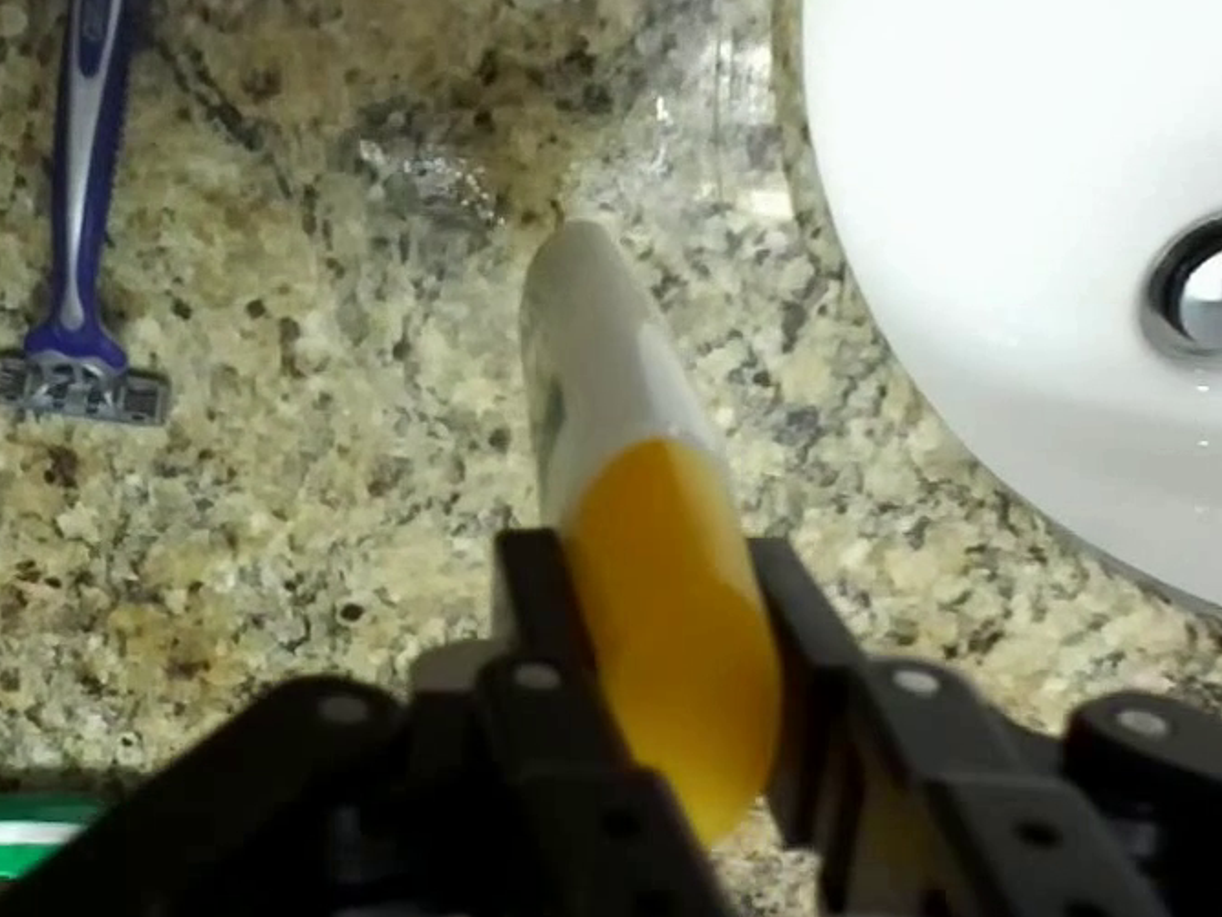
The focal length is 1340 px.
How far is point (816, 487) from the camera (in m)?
0.313
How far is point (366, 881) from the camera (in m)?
0.120
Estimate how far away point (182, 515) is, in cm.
32.0
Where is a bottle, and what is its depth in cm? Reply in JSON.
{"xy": [626, 449], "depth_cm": 16.4}
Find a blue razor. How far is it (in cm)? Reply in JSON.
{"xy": [64, 376], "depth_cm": 29.1}
